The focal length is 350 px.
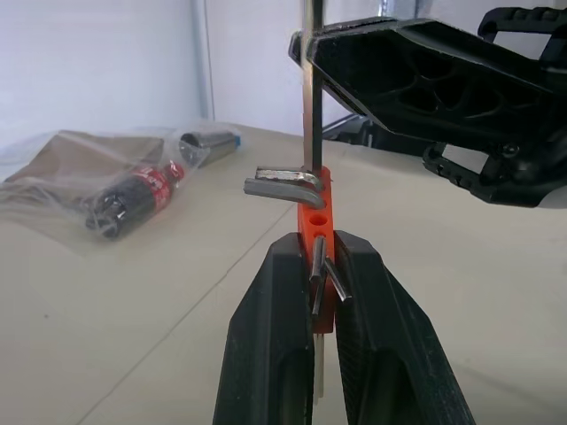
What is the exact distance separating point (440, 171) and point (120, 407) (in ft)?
0.875

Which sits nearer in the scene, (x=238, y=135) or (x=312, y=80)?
(x=312, y=80)

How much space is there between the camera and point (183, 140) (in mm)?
595

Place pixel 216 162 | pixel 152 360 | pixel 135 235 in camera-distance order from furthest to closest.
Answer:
1. pixel 216 162
2. pixel 135 235
3. pixel 152 360

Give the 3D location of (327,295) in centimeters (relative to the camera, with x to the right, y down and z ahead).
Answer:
(1.0, 1.9, 8.0)

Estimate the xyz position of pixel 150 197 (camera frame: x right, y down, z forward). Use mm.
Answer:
(-174, -20, 455)

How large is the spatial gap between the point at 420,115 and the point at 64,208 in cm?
47.5

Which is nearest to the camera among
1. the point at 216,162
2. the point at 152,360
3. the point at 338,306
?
the point at 338,306

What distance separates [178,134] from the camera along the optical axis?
1.939 ft

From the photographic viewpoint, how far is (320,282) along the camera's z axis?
0.253ft

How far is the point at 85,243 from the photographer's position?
0.426 m

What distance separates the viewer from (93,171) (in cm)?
48.7

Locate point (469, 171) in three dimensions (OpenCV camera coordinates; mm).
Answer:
(62, -14, 114)

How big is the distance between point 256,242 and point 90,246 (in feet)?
0.660

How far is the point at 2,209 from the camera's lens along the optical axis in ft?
1.524

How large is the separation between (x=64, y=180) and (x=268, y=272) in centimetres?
51.0

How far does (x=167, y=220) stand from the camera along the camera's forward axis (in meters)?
0.474

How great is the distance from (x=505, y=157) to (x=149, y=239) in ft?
1.348

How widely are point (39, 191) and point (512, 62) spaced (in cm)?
54.8

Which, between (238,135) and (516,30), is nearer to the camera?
(516,30)

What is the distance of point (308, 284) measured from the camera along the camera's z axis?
70 millimetres

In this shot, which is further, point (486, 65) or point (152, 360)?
point (152, 360)

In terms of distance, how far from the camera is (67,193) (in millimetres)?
448
